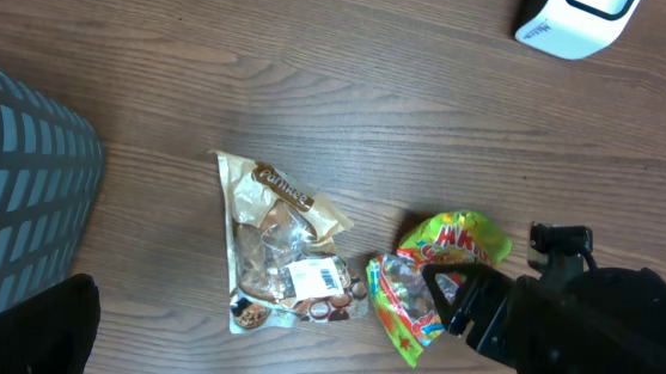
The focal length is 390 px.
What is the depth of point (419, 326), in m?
0.40
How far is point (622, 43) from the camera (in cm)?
47.1
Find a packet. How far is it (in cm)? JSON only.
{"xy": [294, 284], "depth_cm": 39.2}
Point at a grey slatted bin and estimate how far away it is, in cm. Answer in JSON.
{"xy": [7, 151], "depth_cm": 21.0}
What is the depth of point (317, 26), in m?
0.43
